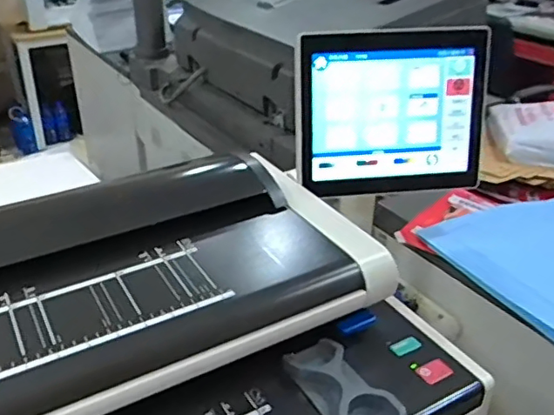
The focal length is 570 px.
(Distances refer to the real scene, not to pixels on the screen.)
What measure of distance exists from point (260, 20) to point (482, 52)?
0.668m

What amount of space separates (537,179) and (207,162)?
0.681m

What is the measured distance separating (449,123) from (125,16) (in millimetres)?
1406

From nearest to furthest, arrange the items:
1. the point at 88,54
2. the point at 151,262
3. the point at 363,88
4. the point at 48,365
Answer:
1. the point at 48,365
2. the point at 151,262
3. the point at 363,88
4. the point at 88,54

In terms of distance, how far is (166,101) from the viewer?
1641 millimetres

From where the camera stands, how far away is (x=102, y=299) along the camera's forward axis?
0.528 meters

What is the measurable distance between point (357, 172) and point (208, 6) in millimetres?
901

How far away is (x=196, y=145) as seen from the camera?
1.530 metres

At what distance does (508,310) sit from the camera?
0.805 metres

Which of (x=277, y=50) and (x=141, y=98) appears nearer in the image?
(x=277, y=50)

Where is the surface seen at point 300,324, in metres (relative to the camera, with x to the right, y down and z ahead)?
(0.023, 0.114, 0.550)

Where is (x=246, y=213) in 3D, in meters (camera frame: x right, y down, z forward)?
(-0.034, 0.007, 0.644)

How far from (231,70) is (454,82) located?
0.701 meters

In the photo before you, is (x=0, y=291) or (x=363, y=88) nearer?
(x=0, y=291)

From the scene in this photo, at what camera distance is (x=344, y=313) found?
581 millimetres

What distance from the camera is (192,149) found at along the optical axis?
1561 mm

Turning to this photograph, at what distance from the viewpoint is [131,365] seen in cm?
48.4

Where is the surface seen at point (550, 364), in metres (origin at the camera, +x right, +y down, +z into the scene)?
(0.372, 0.213, 0.790)

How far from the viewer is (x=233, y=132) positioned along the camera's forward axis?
1417mm

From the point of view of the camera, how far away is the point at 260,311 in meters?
0.529

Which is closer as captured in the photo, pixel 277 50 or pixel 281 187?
pixel 281 187

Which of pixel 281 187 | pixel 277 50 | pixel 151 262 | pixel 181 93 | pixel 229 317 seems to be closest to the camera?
pixel 229 317

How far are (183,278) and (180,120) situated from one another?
43.11 inches
